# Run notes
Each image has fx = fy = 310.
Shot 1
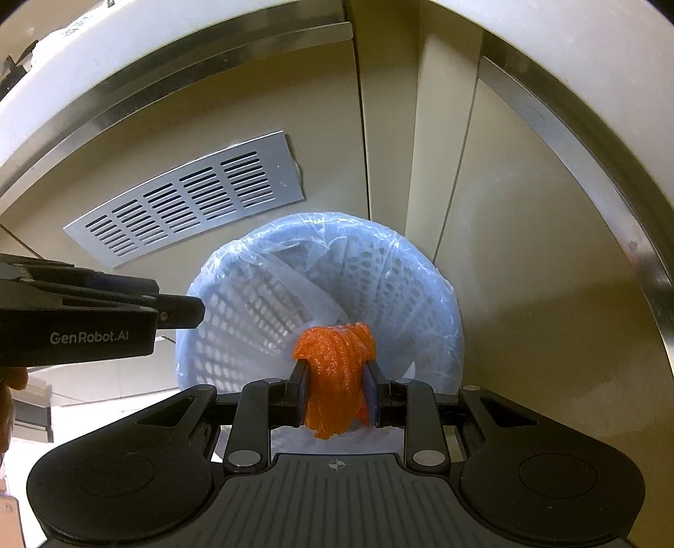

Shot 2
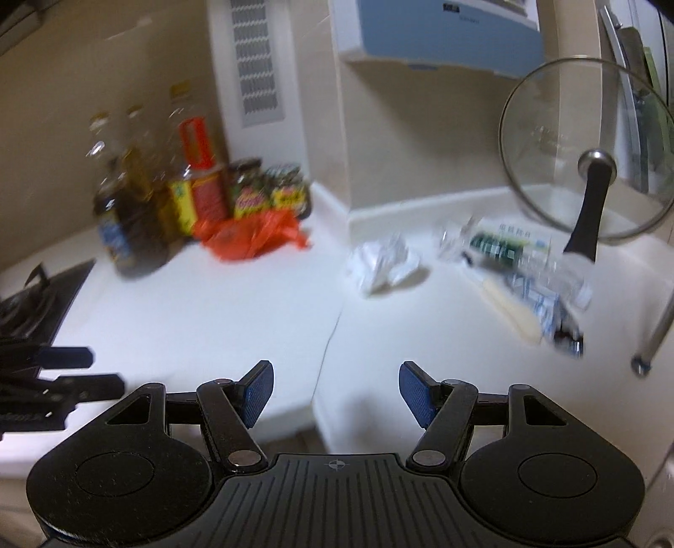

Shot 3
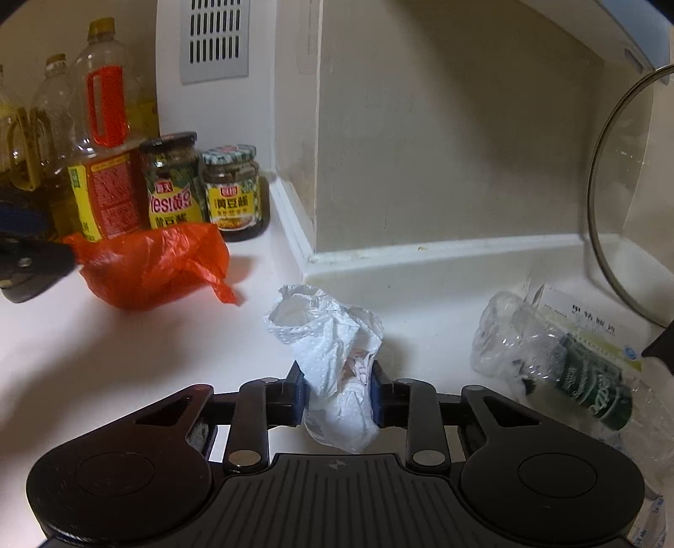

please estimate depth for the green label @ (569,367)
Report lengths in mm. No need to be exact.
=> 133 mm
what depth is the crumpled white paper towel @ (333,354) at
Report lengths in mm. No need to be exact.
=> 118 mm
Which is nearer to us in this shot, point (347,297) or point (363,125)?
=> point (363,125)
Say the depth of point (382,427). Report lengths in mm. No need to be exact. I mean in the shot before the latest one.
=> 223 mm
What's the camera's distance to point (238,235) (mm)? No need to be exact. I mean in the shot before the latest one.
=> 434 mm
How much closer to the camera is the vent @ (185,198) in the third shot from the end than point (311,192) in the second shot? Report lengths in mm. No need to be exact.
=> 311 mm
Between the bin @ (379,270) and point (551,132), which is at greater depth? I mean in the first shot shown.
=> the bin @ (379,270)
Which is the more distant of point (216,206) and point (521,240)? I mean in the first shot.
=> point (216,206)
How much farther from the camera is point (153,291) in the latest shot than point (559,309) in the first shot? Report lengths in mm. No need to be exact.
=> 120 mm
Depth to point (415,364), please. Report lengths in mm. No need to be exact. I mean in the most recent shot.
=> 206 mm
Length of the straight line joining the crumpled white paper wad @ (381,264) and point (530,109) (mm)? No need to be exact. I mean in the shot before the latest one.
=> 416 mm
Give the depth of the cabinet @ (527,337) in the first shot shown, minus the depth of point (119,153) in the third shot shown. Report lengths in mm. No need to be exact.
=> -107 mm
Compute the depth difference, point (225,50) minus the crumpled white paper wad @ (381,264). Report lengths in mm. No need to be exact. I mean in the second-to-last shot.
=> 65 mm
